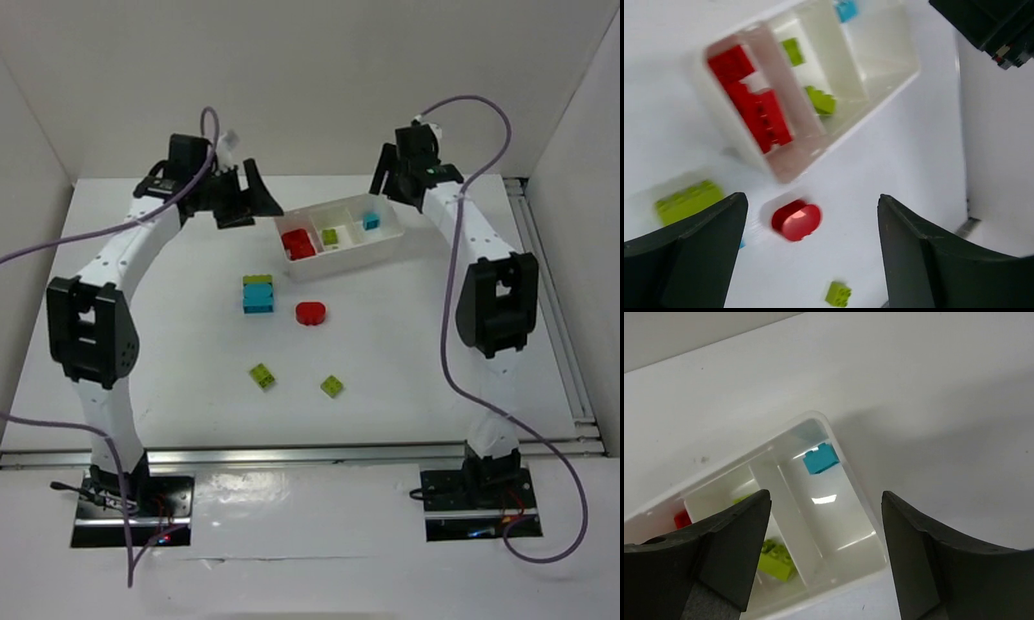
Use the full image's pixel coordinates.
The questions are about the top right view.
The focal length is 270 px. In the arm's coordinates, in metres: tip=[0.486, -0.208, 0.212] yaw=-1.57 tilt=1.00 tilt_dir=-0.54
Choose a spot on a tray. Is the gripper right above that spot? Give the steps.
Tray: at (881, 42)
Where the gripper would land: (704, 174)
Error right in the image ≈ 0.226 m
Error up in the image ≈ 0.179 m
Image right, in the arm's axes = (cos(yaw), sin(yaw)) = (cos(-1.57), sin(-1.57)) = (0.001, -1.000)
Image up, in the arm's axes = (-sin(yaw), cos(yaw)) = (1.000, 0.001)
Move = error right × image right + error up × image up = 0.226 × (0.001, -1.000) + 0.179 × (1.000, 0.001) = (0.179, -0.226) m
Target = tip + move = (0.486, -0.208) + (0.179, -0.226) = (0.665, -0.434) m
Length of the move = √(0.179² + (-0.226)²) = 0.288 m
Lined up (within 0.02 m)? 0.288 ≥ 0.02, so no
